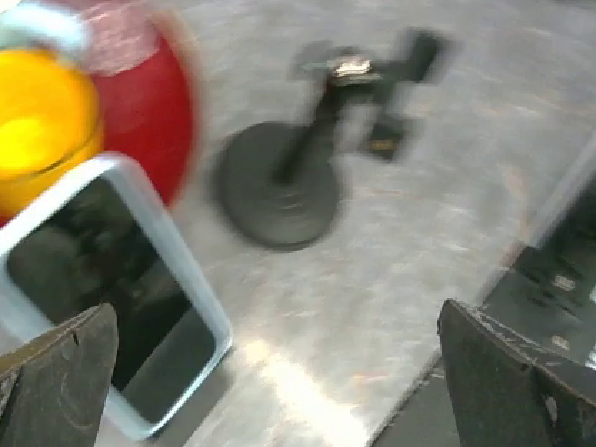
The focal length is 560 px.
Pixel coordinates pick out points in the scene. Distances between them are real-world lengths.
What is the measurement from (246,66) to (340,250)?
18.4 centimetres

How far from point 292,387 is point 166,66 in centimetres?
28.2

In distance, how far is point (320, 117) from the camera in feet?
1.122

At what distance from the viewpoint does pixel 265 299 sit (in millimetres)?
435

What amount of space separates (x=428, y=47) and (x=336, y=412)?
267 mm

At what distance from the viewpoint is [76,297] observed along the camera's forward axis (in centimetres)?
24.3

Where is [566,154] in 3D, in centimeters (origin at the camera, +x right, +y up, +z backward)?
(27.1, 6.9, -57.1)

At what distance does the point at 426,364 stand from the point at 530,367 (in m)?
0.374

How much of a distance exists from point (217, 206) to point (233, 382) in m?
0.137

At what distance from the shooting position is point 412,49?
307 millimetres

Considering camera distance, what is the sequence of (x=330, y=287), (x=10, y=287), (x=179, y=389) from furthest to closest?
(x=330, y=287)
(x=179, y=389)
(x=10, y=287)

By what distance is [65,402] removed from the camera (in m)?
0.111

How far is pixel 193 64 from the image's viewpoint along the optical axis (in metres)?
0.486

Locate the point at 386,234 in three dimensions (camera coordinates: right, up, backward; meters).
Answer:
(0.076, -0.010, -0.484)

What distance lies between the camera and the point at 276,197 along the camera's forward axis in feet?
1.480

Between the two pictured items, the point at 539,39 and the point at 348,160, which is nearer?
the point at 348,160

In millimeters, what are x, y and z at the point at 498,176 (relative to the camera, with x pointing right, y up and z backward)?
(190, 45, -538)

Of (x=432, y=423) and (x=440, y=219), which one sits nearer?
(x=432, y=423)

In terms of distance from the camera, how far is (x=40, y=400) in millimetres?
100

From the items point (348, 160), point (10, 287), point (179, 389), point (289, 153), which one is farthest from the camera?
point (348, 160)

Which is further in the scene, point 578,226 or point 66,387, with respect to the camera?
point 578,226

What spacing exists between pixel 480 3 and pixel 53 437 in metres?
0.622

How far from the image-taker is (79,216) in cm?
23.1
